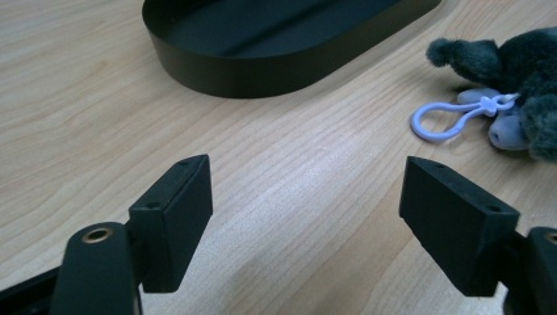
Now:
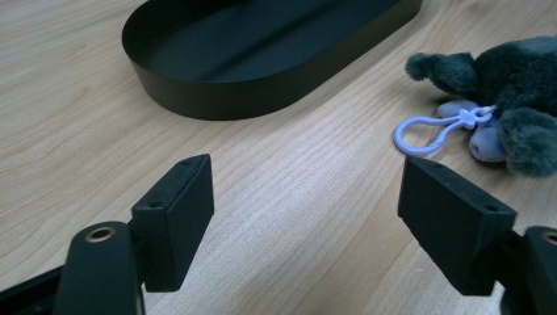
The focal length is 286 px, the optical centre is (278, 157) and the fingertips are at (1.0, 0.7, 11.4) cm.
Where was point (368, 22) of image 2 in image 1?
[390, 7]
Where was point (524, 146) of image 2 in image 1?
[549, 130]
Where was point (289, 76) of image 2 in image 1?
[308, 56]
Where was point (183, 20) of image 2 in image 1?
out of view
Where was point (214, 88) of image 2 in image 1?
[231, 65]
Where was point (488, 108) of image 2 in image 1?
[510, 96]
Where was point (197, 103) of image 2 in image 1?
[214, 79]
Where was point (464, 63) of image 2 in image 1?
[488, 50]
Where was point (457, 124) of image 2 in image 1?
[478, 110]
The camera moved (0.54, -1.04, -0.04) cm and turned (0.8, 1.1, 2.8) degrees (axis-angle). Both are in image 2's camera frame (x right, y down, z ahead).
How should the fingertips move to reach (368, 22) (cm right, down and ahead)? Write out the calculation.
Same point in image 1: (390, 7)
Lens distortion: small
Without the rotation = (390, 7) rotated by (-0.8, -1.1, -2.8) degrees = (376, 8)
Parallax in y = 8 - 22 = -14 px
Pixels from centre = 8 - 157 = -149 px
Depth = (focal length × move down - pixels from centre × move ahead) / parallax = (286 × (-1.04) - (-149) × (-0.04)) / (-14) = (-297.44 - 5.96) / (-14) = -303.4 / (-14) = 21.7 cm
Right of the camera = (x - centre x) × depth / focal length = (368 - 278) × 21.7 / 286 = 6.8 cm
Down from the camera = (y - centre y) × depth / focal length = (22 - 157) × 21.7 / 286 = -10.2 cm
Offset = (right, down, depth) - fingertips = (6.8, -10.2, 21.7) - (1.0, 0.7, 11.4) = (5.8, -10.9, 10.3) cm
Between the fingers? no
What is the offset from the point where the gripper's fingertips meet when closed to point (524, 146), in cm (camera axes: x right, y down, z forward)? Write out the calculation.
Same point in image 1: (549, 130)
Lens distortion: small
Without the rotation = (549, 130) rotated by (-0.8, -1.1, -2.8) degrees = (537, 122)
Parallax in y = 122 - 146 = -24 px
Pixels from centre = 122 - 157 = -35 px
Depth = (focal length × move down - pixels from centre × move ahead) / parallax = (286 × (-1.04) - (-35) × (-0.04)) / (-24) = (-297.44 - 1.4) / (-24) = -298.84 / (-24) = 12.5 cm
Right of the camera = (x - centre x) × depth / focal length = (524 - 278) × 12.5 / 286 = 10.8 cm
Down from the camera = (y - centre y) × depth / focal length = (146 - 157) × 12.5 / 286 = -0.5 cm
Offset = (right, down, depth) - fingertips = (10.8, -0.5, 12.5) - (1.0, 0.7, 11.4) = (9.8, -1.2, 1.1) cm
Between the fingers? no
